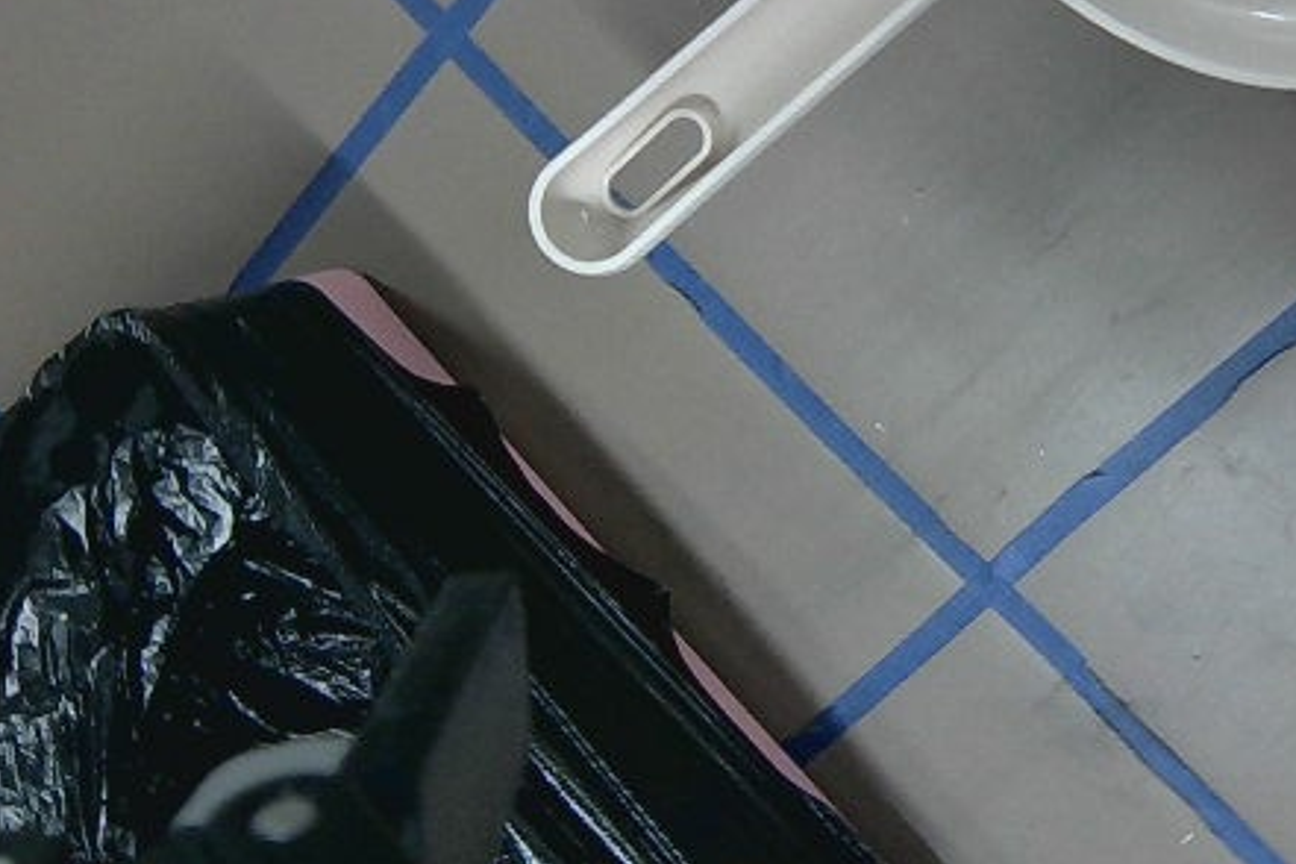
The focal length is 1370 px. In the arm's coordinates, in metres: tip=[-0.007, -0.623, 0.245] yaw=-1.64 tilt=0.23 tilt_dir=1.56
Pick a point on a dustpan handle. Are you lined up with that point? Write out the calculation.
Dustpan handle: pixel (756, 77)
Going straight down, the gripper lands at: (1095, 205)
Error right in the picture ≈ -0.072 m
Error up in the picture ≈ 0.044 m
Picture right, in the arm's axes = (cos(yaw), sin(yaw)) = (cos(-1.64), sin(-1.64)) = (-0.069, -0.998)
Picture up, in the arm's axes = (-sin(yaw), cos(yaw)) = (0.998, -0.069)
Move = error right * picture right + error up * picture up = -0.072 * (-0.069, -0.998) + 0.044 * (0.998, -0.069) = (0.049, 0.069) m
Target = tip + move = (-0.007, -0.623) + (0.049, 0.069) = (0.042, -0.554) m
Length of the move = sqrt(0.049^2 + 0.069^2) = 0.085 m
Lined up (within 0.02 m)? 0.085 >= 0.02, so no
